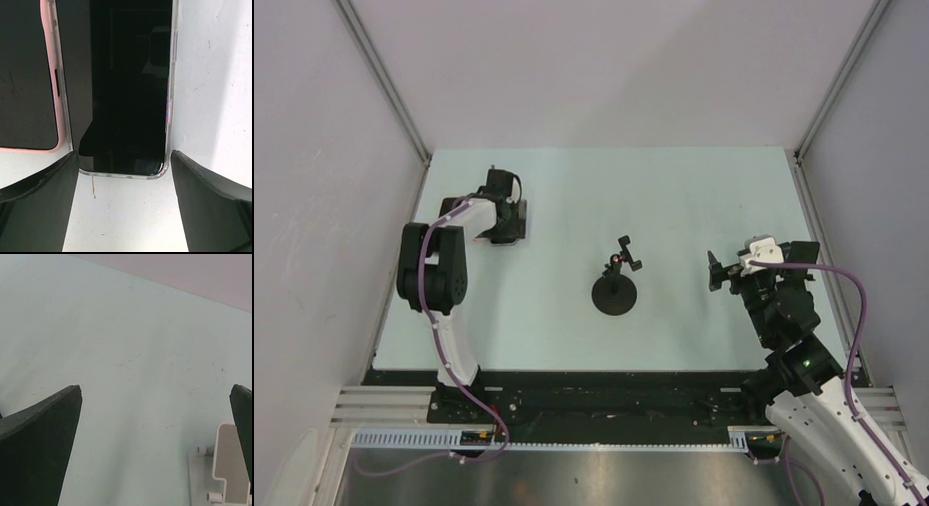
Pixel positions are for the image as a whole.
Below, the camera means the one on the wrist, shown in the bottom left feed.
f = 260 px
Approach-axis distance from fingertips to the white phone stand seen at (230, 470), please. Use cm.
About 1.4cm.
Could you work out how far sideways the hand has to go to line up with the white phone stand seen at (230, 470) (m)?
Right by 0.087m.
